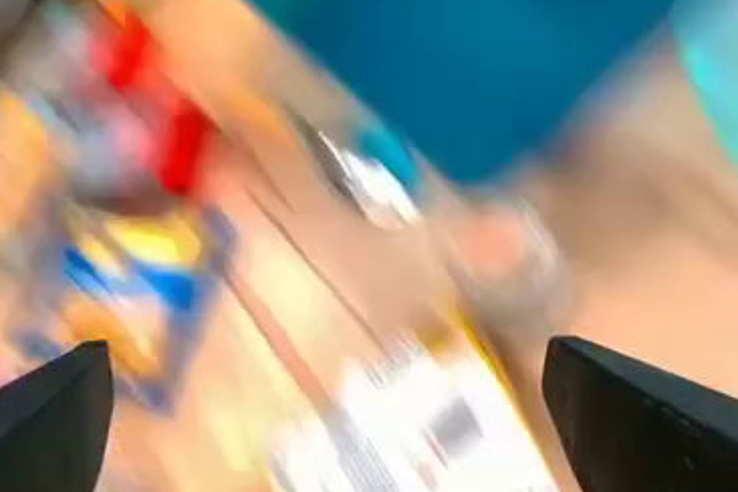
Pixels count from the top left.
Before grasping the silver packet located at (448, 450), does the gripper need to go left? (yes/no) No
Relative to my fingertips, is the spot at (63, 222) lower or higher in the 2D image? Higher
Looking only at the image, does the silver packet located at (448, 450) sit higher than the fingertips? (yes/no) No
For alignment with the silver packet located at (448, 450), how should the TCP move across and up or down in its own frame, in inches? right by 1.7, then down by 3.2
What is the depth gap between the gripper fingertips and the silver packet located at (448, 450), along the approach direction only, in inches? 3.5
